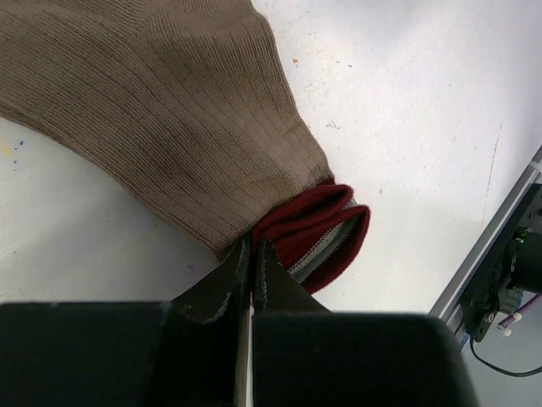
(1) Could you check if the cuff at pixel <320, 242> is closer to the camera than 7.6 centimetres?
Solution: No.
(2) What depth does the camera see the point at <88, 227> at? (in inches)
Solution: 4.5 inches.
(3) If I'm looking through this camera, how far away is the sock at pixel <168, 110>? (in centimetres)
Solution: 11.8 centimetres.
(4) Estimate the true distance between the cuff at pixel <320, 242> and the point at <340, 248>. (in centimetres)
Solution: 1.1 centimetres.
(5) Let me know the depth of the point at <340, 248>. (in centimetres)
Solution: 16.2 centimetres.
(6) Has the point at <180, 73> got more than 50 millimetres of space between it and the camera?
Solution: Yes.
